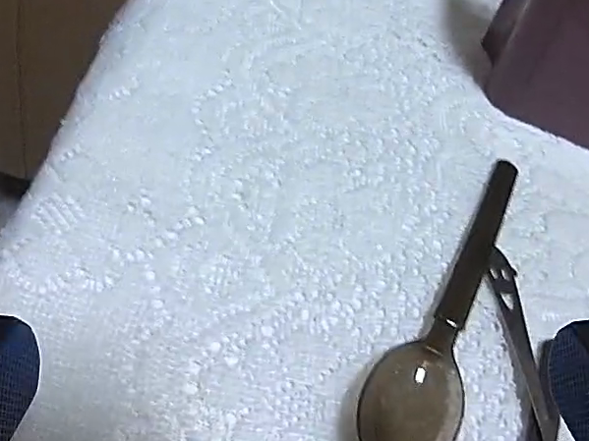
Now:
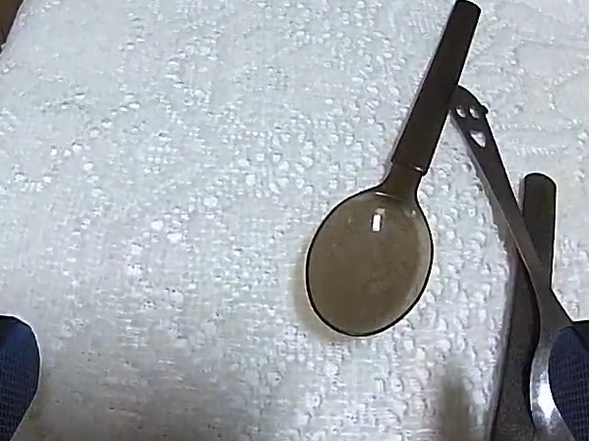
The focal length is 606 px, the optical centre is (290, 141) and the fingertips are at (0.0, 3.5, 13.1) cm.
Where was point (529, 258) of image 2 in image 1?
[541, 417]
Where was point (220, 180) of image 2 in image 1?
[277, 311]
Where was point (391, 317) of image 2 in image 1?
out of view
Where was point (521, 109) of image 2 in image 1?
[546, 276]
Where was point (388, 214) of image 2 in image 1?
[429, 367]
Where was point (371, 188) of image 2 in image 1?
[415, 339]
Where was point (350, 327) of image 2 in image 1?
out of view
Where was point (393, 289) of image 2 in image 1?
[424, 435]
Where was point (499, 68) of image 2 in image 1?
[529, 232]
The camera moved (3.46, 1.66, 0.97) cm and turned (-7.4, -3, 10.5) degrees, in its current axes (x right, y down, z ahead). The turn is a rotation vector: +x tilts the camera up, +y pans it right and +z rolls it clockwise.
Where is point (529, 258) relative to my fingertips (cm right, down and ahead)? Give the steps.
Same point in image 1: (541, 417)
Lens distortion: too large to triangulate
Depth by eye ≈ 16.9 cm
Right of the camera ≈ 7.1 cm
Down from the camera ≈ 3.5 cm
Offset = (right, down, depth) − fingertips = (7.1, 3.5, 16.9) − (0.0, 3.5, 13.1) = (7.1, 0.0, 3.8) cm
Between the fingers? no
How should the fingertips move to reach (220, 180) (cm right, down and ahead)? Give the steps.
Same point in image 1: (277, 311)
Lens distortion: small
Corrected for the turn = (277, 311) rotated by (7.4, 3, -10.5) degrees = (332, 226)
Disparity in x = 332 − 220 = 112 px
Pixels from centre = 332 − 290 = 42 px
Depth = (focal length × move right − pixels from centre × move ahead) / disparity = (606 × 3.46 − 42 × 0.97) / 112 = (2096.76 − 40.74) / 112 = 2056.02 / 112 = 18.4 cm
Right of the camera = (x − centre x) × depth / focal length = (220 − 290) × 18.4 / 606 = -2.1 cm
Down from the camera = (y − centre y) × depth / focal length = (180 − 141) × 18.4 / 606 = 1.2 cm
Offset = (right, down, depth) − fingertips = (-2.1, 1.2, 18.4) − (0.0, 3.5, 13.1) = (-2.1, -2.3, 5.3) cm
Between the fingers? no
